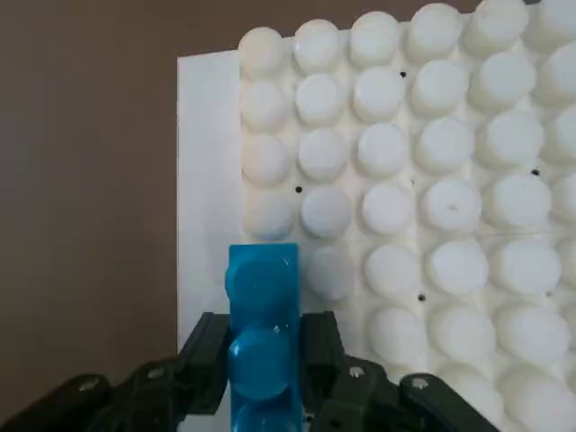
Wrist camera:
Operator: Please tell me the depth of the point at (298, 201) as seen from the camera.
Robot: Approximately 19.5 centimetres.
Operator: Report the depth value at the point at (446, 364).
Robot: Approximately 17.1 centimetres.
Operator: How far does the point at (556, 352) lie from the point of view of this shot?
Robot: Approximately 15.8 centimetres.
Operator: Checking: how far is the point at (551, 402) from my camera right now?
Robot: Approximately 15.7 centimetres.
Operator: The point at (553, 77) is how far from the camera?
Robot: Approximately 17.2 centimetres.
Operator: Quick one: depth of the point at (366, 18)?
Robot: Approximately 18.6 centimetres.
